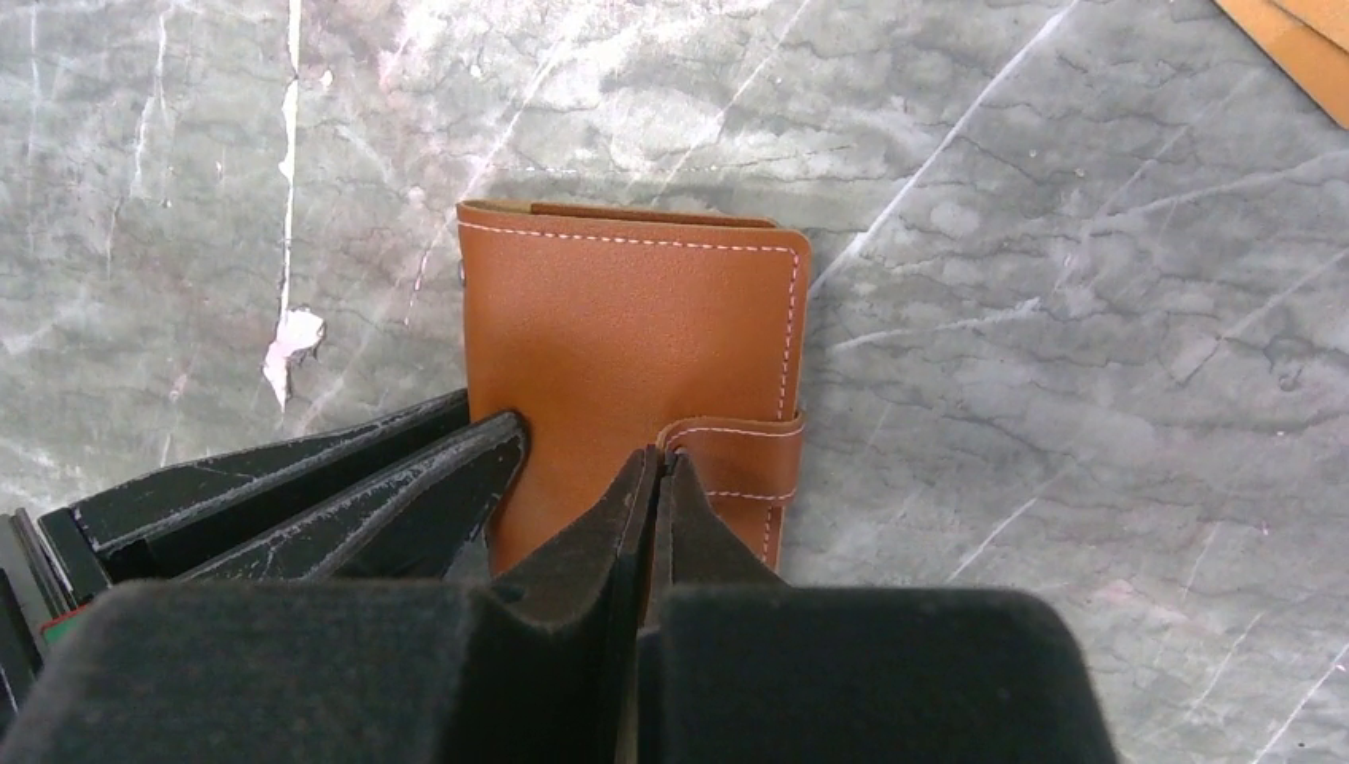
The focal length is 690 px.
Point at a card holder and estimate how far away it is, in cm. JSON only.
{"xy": [633, 306], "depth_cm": 14.9}
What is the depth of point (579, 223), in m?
0.146
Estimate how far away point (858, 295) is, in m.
0.157
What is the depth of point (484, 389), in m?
0.168
